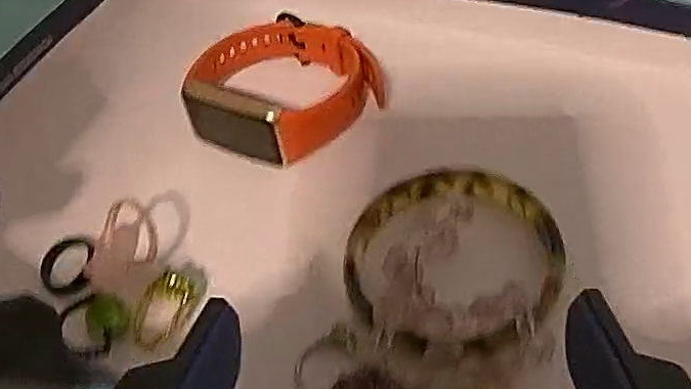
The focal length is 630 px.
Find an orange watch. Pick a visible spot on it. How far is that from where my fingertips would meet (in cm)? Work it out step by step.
Where the fingertips would meet: at (405, 324), depth ≈ 12.9 cm
Orange watch: at (262, 129), depth ≈ 20.1 cm
Ahead = object depth - fingertip depth = 20.1 - 12.9 = 7.2 cm
Right of the fingertips ≈ -4.6 cm
Down from the fingertips ≈ -4.4 cm
Total distance = sqrt(ahead^2 + right^2 + down^2) = sqrt(7.2^2 + (-4.6)^2 + (-4.4)^2) = 9.6 cm
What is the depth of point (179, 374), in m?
0.09
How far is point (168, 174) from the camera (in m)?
0.22
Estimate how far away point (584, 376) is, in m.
0.10
